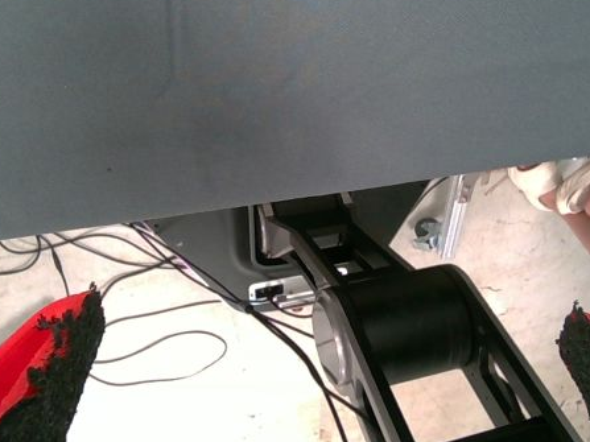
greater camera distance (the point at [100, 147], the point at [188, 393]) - the point at [188, 393]
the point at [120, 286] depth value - 1.4 m
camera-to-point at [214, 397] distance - 1.8 m
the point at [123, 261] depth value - 1.4 m
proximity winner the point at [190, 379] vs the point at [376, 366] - the point at [376, 366]
